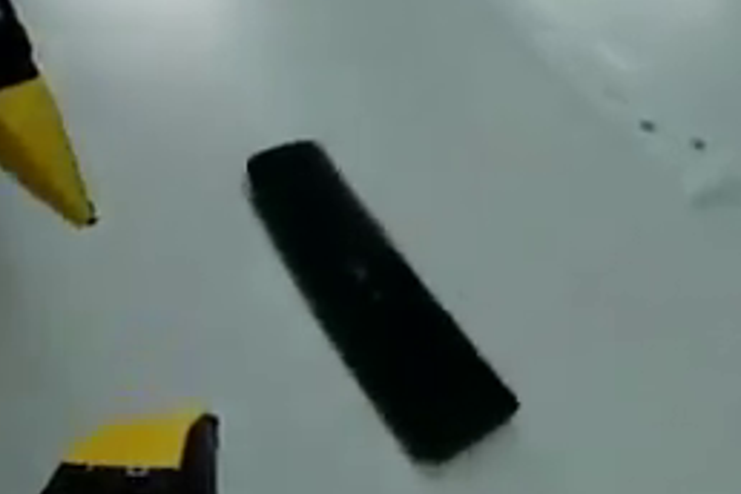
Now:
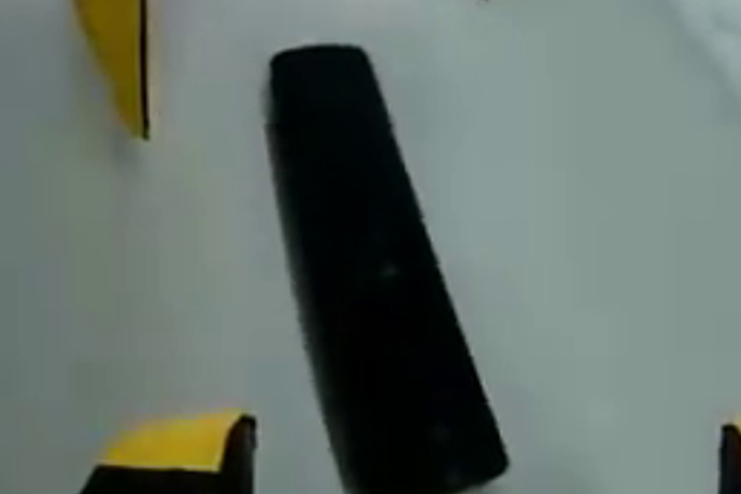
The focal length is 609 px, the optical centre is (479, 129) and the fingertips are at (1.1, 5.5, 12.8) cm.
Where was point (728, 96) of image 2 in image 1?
[590, 111]
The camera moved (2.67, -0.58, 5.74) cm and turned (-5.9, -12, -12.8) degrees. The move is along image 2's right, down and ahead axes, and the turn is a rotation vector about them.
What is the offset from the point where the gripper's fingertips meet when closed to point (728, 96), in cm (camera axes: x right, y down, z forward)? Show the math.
In image 1: (590, 111)
Lens distortion: too large to triangulate
Depth by eye ≈ 27.2 cm
Right of the camera ≈ 11.8 cm
Down from the camera ≈ -1.6 cm
Offset = (right, down, depth) - fingertips = (11.8, -1.6, 27.2) - (1.1, 5.5, 12.8) = (10.7, -7.1, 14.4) cm
Between the fingers? no
